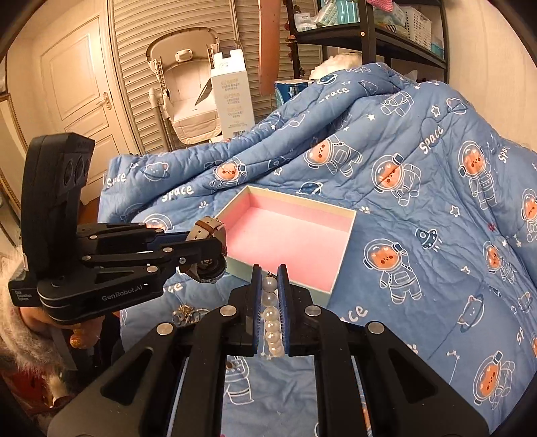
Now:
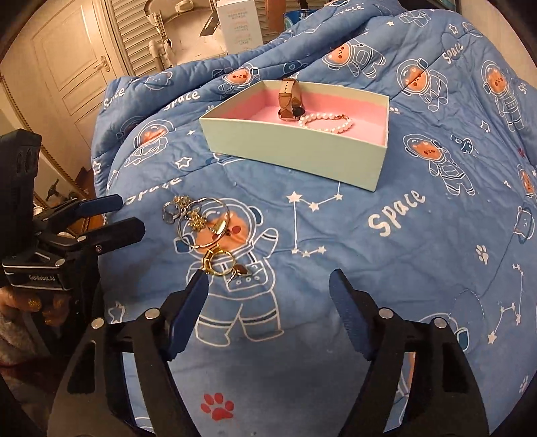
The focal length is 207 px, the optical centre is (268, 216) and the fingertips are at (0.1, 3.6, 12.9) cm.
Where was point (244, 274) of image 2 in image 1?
[231, 367]
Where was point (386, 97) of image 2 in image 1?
[353, 211]
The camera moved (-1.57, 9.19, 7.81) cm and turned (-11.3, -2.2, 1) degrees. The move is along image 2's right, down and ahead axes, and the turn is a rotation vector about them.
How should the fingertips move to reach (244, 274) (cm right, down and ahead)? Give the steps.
In image 1: (231, 367)
Lens distortion: too large to triangulate
Estimated depth ≈ 14.3 cm
Right of the camera = (x - centre x) · depth / focal length = (244 - 268) · 14.3 / 207 = -1.7 cm
Down from the camera = (y - centre y) · depth / focal length = (274 - 216) · 14.3 / 207 = 4.0 cm
From the fingertips = (right, down, depth) - fingertips = (-1.7, 4.0, 14.3) - (0.1, 3.6, 12.9) = (-1.8, 0.4, 1.4) cm
Would closing now pinch that exact spot? maybe
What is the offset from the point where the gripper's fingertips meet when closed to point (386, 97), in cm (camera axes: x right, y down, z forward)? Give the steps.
In image 1: (353, 211)
Lens distortion: too large to triangulate
Estimated depth ≈ 20.9 cm
Right of the camera ≈ 15.8 cm
Down from the camera ≈ -15.9 cm
From the fingertips = (right, down, depth) - fingertips = (15.8, -15.9, 20.9) - (0.1, 3.6, 12.9) = (15.7, -19.5, 8.0) cm
Would closing now pinch that exact spot? no
